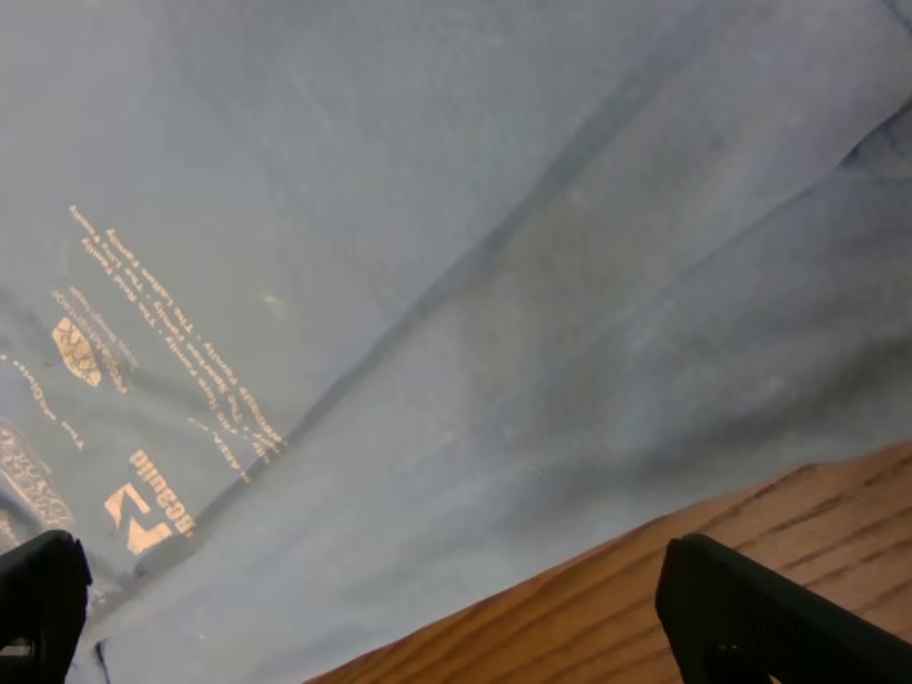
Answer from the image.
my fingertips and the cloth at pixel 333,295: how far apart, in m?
0.143

